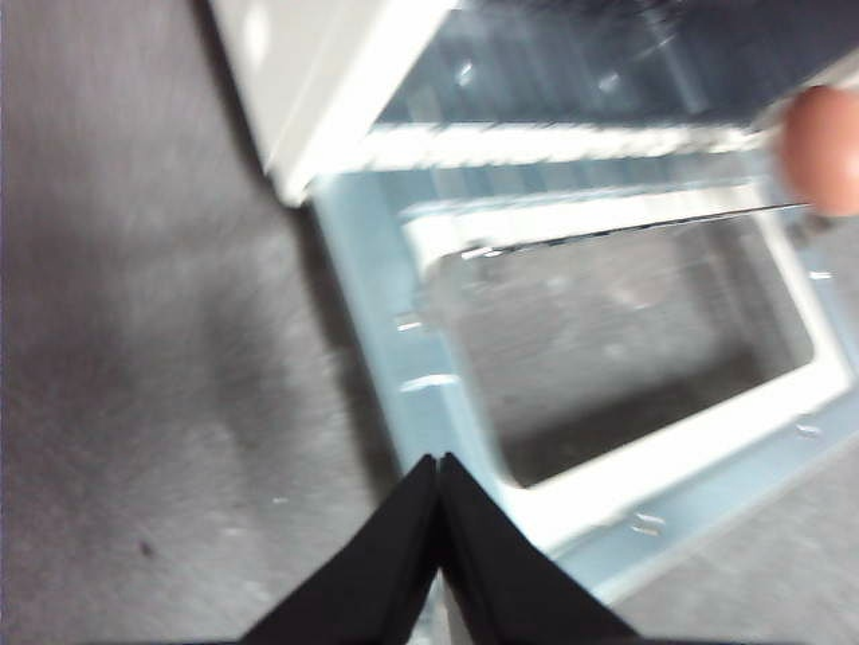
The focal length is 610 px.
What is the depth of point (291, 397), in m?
0.22
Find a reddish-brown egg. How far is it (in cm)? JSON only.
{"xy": [819, 148], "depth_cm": 28.4}
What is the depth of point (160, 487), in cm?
19.2
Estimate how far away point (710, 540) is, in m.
0.30
